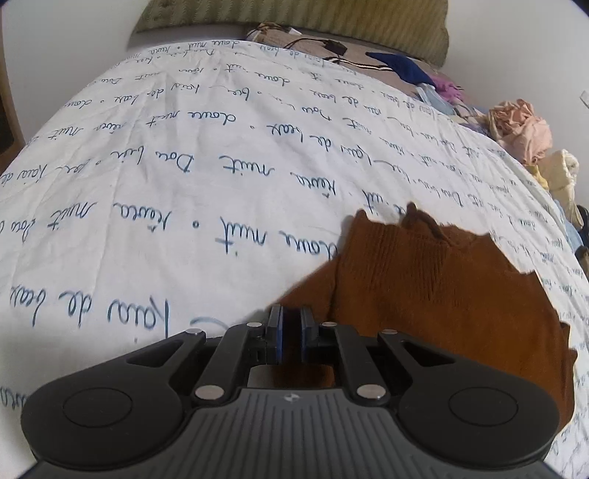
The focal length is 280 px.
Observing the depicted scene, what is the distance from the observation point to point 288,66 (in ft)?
1.21

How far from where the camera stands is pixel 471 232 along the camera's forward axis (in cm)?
29.4

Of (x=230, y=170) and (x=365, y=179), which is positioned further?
(x=365, y=179)

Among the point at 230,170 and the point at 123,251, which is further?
the point at 230,170

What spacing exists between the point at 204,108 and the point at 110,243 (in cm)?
16.9

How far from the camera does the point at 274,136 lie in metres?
0.25

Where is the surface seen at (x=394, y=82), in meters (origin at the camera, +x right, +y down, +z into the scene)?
(0.338, -0.537, 0.760)

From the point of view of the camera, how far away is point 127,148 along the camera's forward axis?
0.19 meters

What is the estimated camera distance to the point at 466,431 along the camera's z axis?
0.04 m

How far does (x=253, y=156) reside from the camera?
22.5 centimetres

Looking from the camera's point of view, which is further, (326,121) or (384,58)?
(384,58)

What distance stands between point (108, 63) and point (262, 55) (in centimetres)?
61.4

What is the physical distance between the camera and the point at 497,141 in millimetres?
786

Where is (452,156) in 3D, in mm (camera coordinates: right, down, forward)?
(269, -149, 393)

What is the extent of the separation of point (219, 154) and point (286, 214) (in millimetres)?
75

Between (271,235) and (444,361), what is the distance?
0.458ft

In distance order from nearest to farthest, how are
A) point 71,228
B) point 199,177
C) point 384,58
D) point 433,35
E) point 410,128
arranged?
1. point 71,228
2. point 199,177
3. point 410,128
4. point 384,58
5. point 433,35

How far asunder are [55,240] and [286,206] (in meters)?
0.17

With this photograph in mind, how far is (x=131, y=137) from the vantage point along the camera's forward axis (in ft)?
0.67

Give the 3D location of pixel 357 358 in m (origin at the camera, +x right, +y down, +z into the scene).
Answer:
(0.019, 0.033, 0.076)

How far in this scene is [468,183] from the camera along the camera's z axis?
36.3cm

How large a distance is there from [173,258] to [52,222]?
0.10 meters

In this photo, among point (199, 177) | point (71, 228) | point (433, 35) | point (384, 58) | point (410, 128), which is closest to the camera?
point (71, 228)
